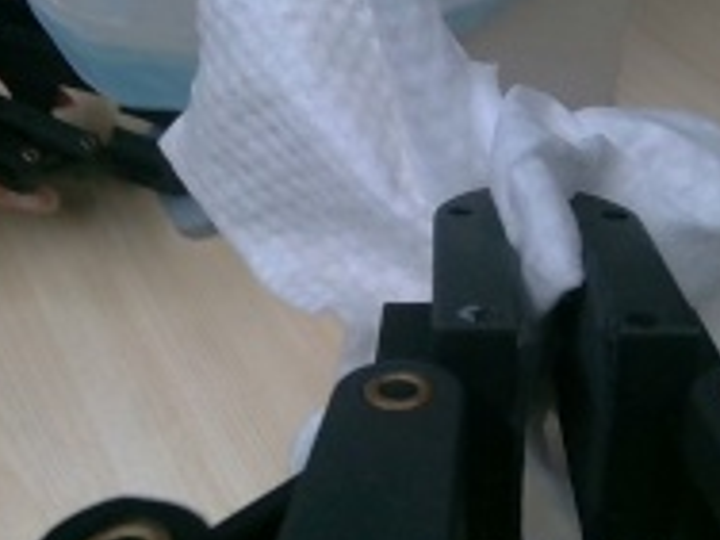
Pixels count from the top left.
> What distance is the crumpled white paper towel at 327,63 from the camera at (inches)? Leave out the unit.
4.9
> I'm wondering how far the spot at 323,388 is from the crumpled white paper towel at 327,63. Use inches. Leave out the unit.
8.2
> What's the straight distance from the spot at 591,47 over to the spot at 197,250 (inches)? Leave out the unit.
7.2
> I need to know: is the spot at 13,24 over 7 inches from the camera? (Y/N)
Y.
